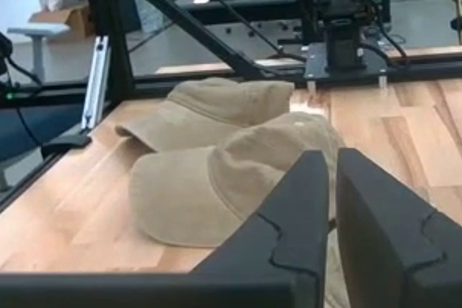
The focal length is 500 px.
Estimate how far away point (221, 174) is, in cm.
42.4
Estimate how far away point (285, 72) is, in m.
0.796
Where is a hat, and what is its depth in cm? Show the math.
Pixel: (214, 105)
Edge pixels: (118, 125), (289, 99)
Apparent size = √((289 − 118)² + (125 − 99)²) = 173 px
Physical size ≈ 20.5 cm
Depth = focal length × physical size / apparent size = 500 × 20.5 / 173 = 59.2 cm
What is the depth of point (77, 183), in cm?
54.4
